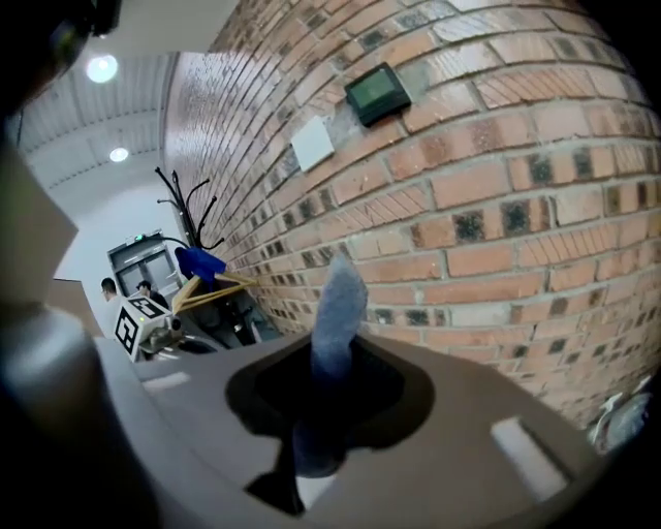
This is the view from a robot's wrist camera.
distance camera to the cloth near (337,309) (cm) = 9.0
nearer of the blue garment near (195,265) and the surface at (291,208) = surface at (291,208)
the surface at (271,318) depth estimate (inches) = 34.4
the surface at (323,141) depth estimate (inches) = 10.3
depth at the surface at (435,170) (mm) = 189
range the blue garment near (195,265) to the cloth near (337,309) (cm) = 63.4
